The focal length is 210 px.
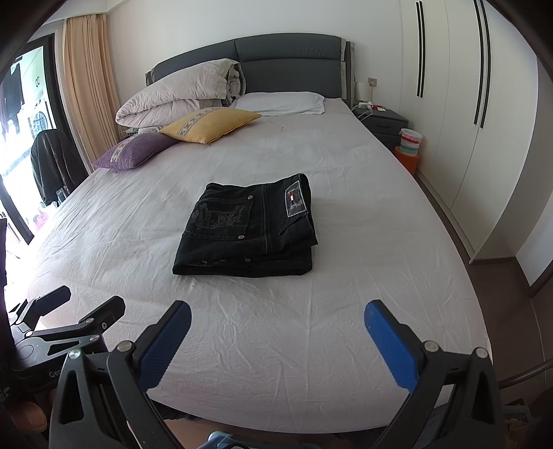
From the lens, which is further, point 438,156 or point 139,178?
point 438,156

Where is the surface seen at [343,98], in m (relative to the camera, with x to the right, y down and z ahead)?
(0.709, -1.432, 1.750)

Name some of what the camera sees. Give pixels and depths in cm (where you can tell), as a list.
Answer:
- nightstand (382, 123): 158.2 cm
- purple cushion (132, 152): 87.3 cm
- yellow cushion (211, 124): 99.8 cm
- white pillow (280, 103): 148.3 cm
- jacket-draped chair (52, 166)
- rolled duvet (179, 94): 132.5 cm

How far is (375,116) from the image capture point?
5.118ft

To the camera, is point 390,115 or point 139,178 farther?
point 390,115

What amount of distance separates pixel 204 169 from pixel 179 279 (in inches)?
19.54

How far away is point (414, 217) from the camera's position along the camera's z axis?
437mm

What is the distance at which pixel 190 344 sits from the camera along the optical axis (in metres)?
0.259

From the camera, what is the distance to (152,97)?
1.306 metres

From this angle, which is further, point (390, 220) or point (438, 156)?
point (438, 156)

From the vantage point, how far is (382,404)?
17.8 cm

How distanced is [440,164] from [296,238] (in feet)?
5.174

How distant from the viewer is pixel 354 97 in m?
1.800

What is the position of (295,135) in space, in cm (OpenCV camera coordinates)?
(9.9, -49.6, 93.7)

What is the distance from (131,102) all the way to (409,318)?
2.322m

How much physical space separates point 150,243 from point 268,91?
1990mm

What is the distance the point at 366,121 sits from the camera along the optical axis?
63.08 inches

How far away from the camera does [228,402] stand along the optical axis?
0.661 feet
